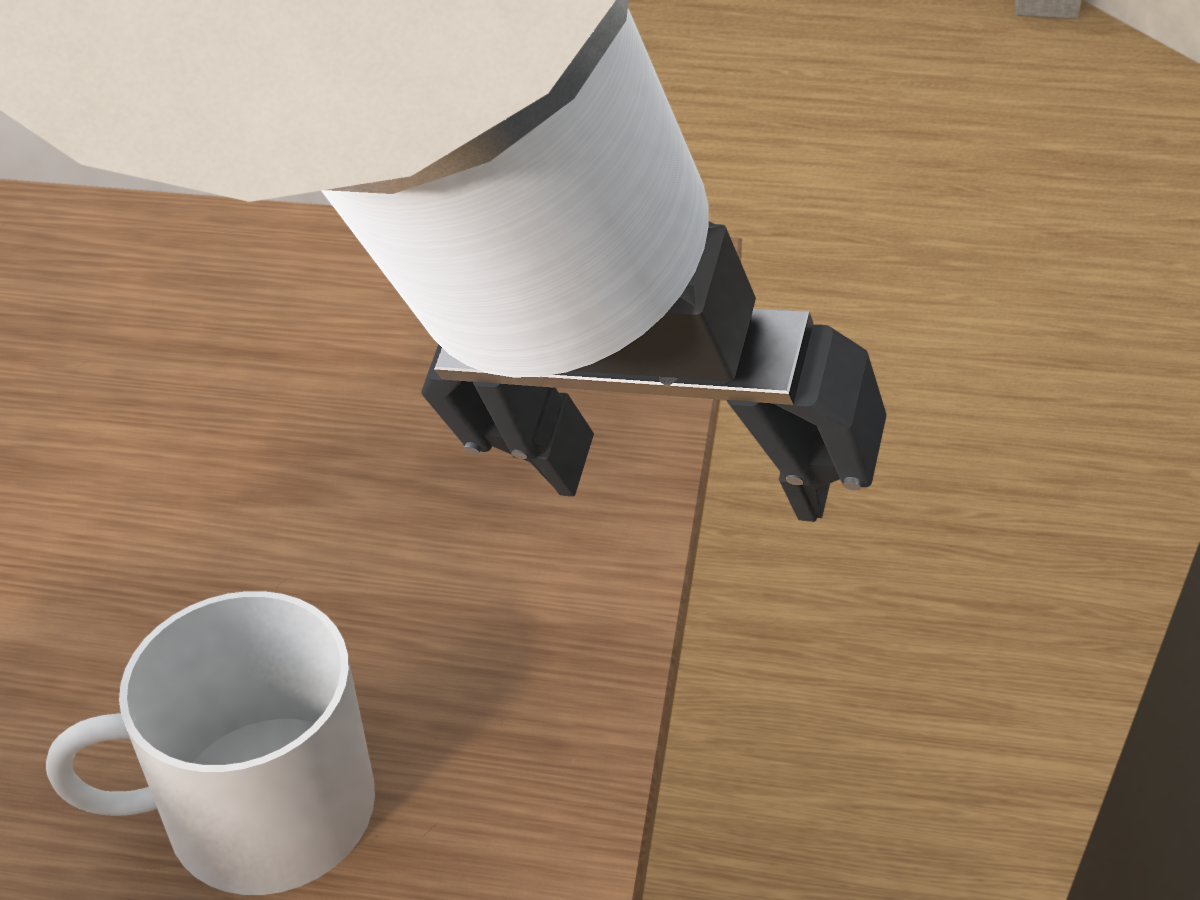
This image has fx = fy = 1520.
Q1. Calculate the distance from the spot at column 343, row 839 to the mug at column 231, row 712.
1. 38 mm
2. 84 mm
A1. 2. 84 mm

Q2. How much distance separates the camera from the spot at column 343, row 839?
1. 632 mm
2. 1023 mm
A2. 1. 632 mm

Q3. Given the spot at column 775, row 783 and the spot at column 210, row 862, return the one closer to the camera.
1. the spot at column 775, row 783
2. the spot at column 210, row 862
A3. 2. the spot at column 210, row 862

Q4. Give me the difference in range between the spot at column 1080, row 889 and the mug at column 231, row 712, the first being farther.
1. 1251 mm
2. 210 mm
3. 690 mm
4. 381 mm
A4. 3. 690 mm

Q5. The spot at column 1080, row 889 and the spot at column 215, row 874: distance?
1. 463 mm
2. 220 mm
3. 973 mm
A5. 3. 973 mm

